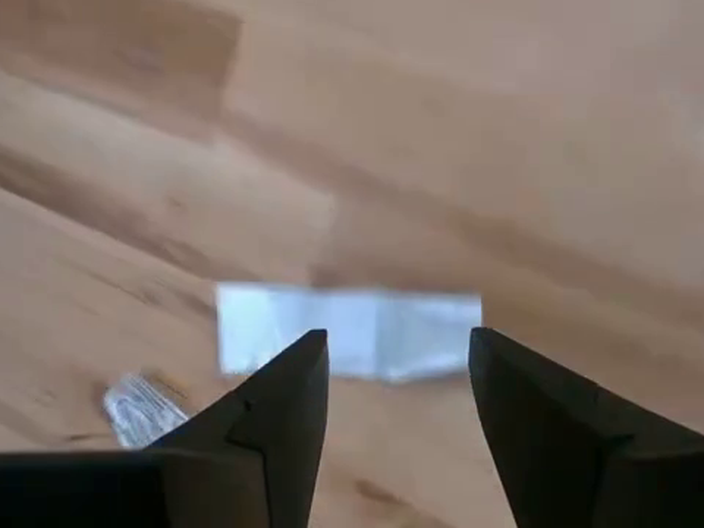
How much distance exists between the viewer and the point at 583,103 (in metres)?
0.130

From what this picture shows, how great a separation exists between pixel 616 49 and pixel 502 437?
107 mm

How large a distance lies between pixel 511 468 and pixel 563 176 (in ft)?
0.280

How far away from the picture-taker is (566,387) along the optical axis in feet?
0.241

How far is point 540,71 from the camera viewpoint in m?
0.132

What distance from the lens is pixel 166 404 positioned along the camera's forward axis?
183 millimetres

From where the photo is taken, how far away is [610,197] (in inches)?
5.15

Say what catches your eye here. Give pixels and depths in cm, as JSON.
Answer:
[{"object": "white sachet", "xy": [349, 330], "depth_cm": 15.7}]

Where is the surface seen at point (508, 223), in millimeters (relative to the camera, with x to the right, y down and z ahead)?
(46, -12, 140)

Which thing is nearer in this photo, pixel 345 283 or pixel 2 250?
pixel 345 283

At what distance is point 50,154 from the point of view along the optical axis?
0.188 meters

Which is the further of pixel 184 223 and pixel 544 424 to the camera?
pixel 184 223

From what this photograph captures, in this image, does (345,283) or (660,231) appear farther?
(345,283)

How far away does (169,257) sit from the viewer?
177 millimetres

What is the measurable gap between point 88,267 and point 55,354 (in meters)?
0.043

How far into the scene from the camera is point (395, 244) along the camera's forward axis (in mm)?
151

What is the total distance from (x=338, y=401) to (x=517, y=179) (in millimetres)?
93

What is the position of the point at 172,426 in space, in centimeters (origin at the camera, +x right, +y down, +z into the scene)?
(-6.8, 6.2, 18.2)
